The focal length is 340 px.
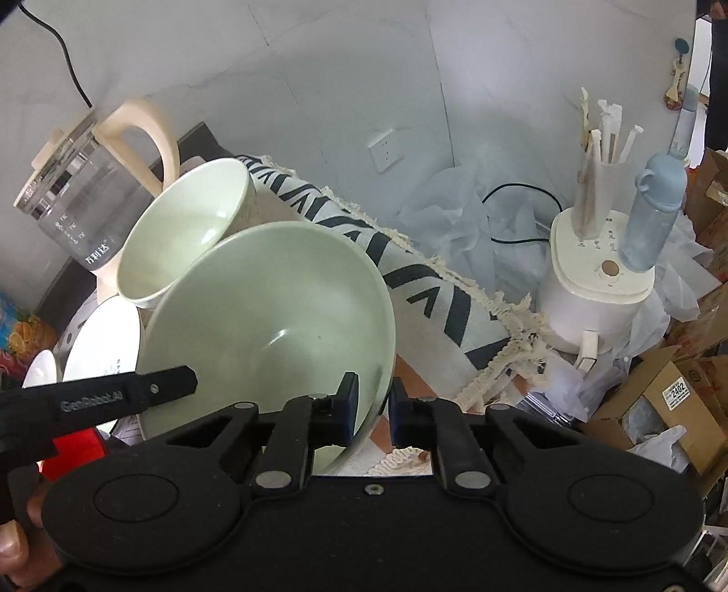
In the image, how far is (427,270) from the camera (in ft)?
0.766

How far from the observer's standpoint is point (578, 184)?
1.337ft

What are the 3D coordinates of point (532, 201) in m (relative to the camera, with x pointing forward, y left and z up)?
(0.776, -0.408, 0.255)

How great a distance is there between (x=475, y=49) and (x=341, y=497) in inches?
31.13

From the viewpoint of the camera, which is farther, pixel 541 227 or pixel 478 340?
pixel 541 227

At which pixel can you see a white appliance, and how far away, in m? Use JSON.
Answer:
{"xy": [596, 291], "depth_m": 0.429}

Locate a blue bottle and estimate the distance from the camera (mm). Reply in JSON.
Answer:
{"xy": [650, 213], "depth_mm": 325}

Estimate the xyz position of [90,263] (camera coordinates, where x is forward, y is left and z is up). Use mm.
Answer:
(279, 317, 42)

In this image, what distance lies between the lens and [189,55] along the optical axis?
345mm

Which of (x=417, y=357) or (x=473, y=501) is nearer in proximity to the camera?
(x=473, y=501)

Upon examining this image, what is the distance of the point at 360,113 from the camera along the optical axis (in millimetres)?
627

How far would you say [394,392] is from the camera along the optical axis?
109mm

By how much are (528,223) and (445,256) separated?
0.786ft

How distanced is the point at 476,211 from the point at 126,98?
30.24 inches

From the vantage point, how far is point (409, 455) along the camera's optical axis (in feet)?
0.609

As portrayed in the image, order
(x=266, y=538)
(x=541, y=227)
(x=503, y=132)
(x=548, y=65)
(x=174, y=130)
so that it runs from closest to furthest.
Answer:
(x=266, y=538) < (x=174, y=130) < (x=548, y=65) < (x=503, y=132) < (x=541, y=227)

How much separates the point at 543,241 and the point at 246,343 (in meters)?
0.757

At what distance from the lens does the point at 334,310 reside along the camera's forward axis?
0.178 meters

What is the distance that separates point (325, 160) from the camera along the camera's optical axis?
2.114 feet
